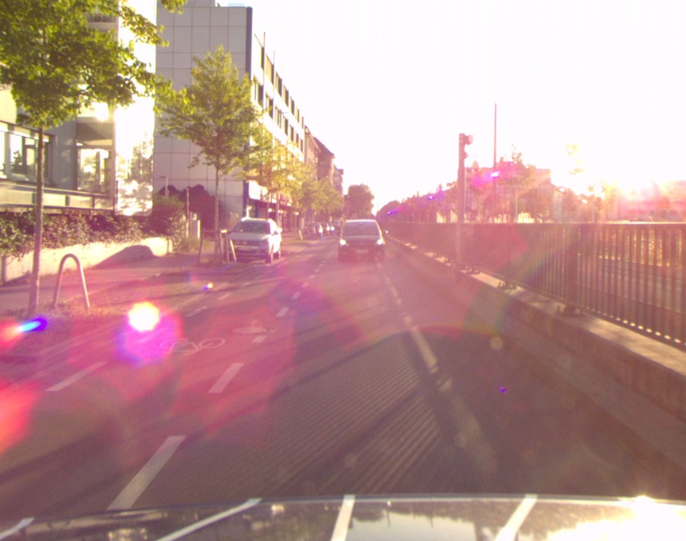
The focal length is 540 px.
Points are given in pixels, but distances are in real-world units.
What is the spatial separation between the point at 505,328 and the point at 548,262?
1.29m

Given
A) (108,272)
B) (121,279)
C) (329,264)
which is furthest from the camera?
(329,264)

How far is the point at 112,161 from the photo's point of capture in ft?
55.4

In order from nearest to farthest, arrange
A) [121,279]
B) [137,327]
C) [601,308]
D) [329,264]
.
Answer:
[601,308] → [137,327] → [121,279] → [329,264]

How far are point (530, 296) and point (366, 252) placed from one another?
47.5ft

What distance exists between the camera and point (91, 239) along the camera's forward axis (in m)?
14.9

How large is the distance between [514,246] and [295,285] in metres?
7.24

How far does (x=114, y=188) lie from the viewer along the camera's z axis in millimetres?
16939

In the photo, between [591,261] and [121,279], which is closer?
[591,261]

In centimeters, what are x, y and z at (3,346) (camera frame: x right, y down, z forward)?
(-412, 90, 666)

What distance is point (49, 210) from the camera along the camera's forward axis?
1344cm

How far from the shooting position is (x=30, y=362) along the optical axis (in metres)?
6.18

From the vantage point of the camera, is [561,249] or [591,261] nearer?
[591,261]

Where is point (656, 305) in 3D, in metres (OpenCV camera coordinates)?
(2.41, 0.26, 4.12)

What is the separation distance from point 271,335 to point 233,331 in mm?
627

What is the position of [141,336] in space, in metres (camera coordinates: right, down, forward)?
(-2.96, 0.95, 8.03)

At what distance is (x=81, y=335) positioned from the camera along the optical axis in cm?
734

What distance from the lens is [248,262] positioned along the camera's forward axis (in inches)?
821

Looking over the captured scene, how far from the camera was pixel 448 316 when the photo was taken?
9.13m

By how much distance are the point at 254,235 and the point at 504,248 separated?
13.4 metres

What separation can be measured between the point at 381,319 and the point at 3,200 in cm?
883

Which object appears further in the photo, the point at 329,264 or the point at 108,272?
the point at 329,264

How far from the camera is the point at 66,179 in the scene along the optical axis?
16541 millimetres
